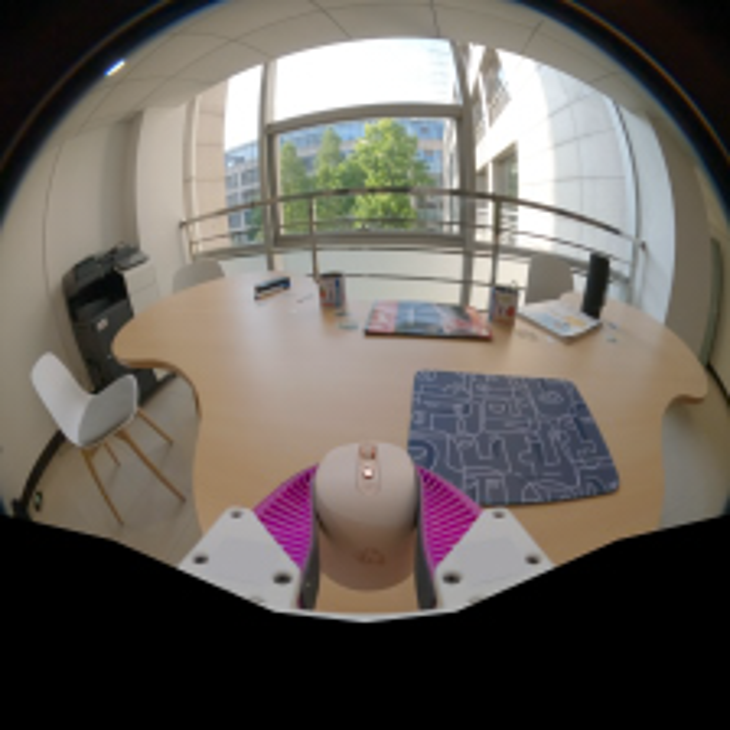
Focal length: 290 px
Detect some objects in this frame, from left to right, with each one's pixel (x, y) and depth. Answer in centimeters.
white chair: [203, 268], 151.0 cm
printed mug: [330, 285], 72.2 cm
book: [386, 317], 67.3 cm
dark blue mouse pad: [500, 441], 33.0 cm
printed mug: [503, 298], 60.8 cm
white chair: [549, 278], 134.0 cm
book: [558, 317], 67.0 cm
black cylindrical speaker: [598, 278], 65.0 cm

